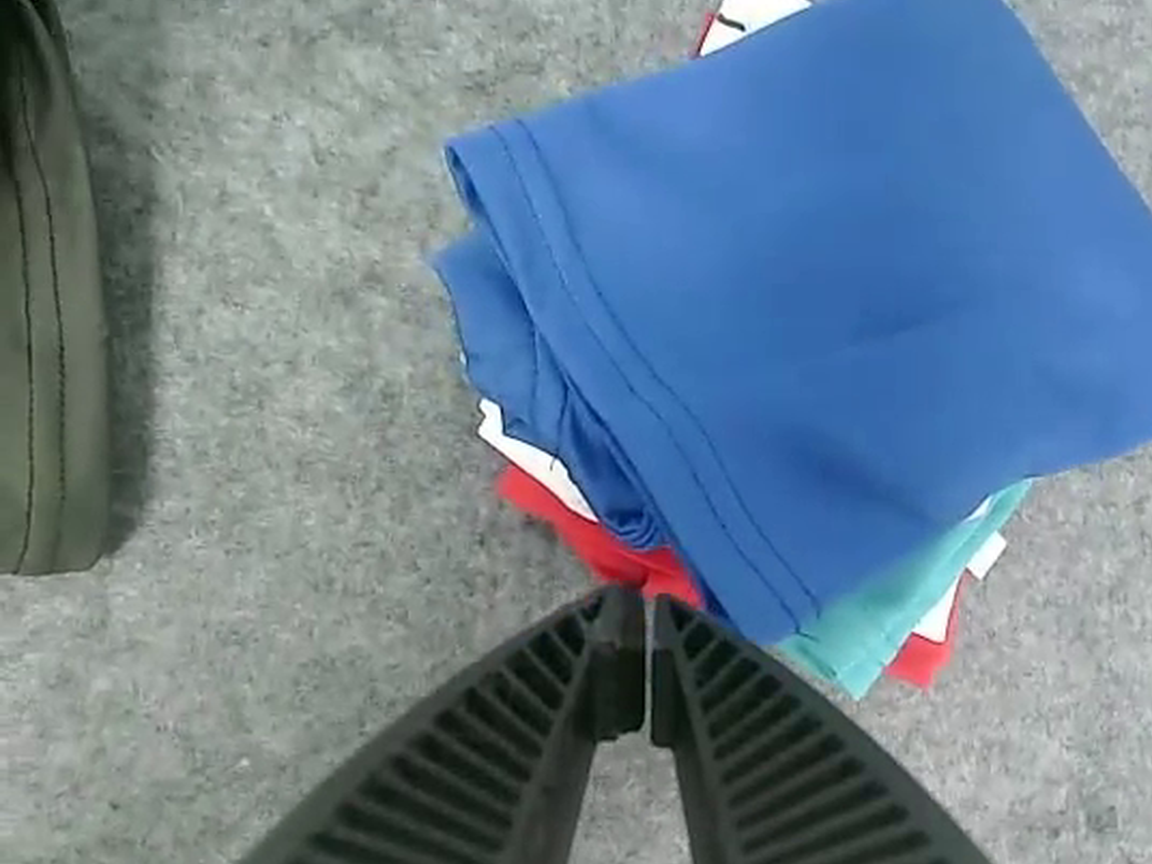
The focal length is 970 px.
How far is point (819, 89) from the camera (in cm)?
25.1
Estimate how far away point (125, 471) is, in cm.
26.3
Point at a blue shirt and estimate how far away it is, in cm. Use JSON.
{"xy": [860, 284], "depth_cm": 24.1}
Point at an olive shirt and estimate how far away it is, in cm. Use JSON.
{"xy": [44, 284], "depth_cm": 25.8}
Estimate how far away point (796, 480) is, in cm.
22.0
